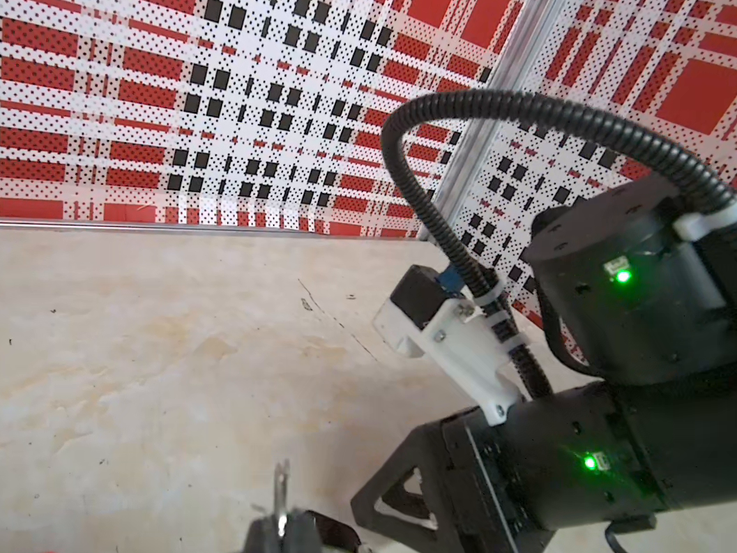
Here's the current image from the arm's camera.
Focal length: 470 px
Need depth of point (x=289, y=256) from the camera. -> 618 mm.
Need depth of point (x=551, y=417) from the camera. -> 243 mm.
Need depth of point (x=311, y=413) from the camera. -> 399 mm.
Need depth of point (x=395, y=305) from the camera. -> 293 mm.
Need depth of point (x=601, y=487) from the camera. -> 225 mm.
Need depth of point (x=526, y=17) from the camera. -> 794 mm.
